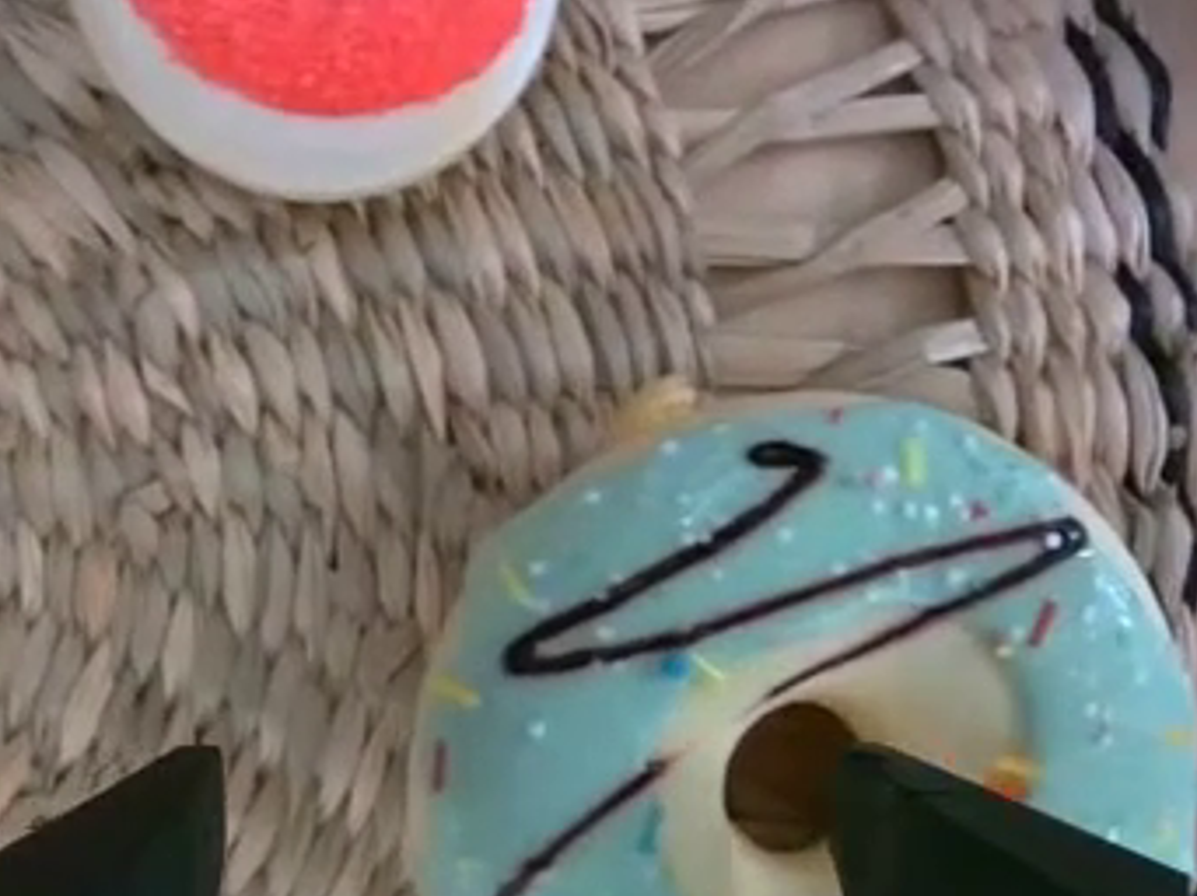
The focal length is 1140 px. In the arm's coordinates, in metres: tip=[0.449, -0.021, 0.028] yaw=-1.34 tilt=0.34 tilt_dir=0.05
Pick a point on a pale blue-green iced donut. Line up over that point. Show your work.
Pale blue-green iced donut: at (803, 785)
Going straight down, the gripper lands at: (555, 806)
Error right in the picture ≈ 0.031 m
Error up in the picture ≈ -0.001 m
Picture right, in the arm's axes = (cos(yaw), sin(yaw)) = (cos(-1.34), sin(-1.34)) = (0.229, -0.973)
Picture up, in the arm's axes = (-sin(yaw), cos(yaw)) = (0.973, 0.229)
Move = error right × picture right + error up × picture up = 0.031 × (0.229, -0.973) + (-0.001) × (0.973, 0.229) = (0.006, -0.030) m
Goal = tip + move = (0.449, -0.021) + (0.006, -0.030) = (0.455, -0.051) m
Distance to move = √(0.006² + (-0.030)²) = 0.031 m
Lined up before the move (within 0.02 m)? 0.031 ≥ 0.02, so no
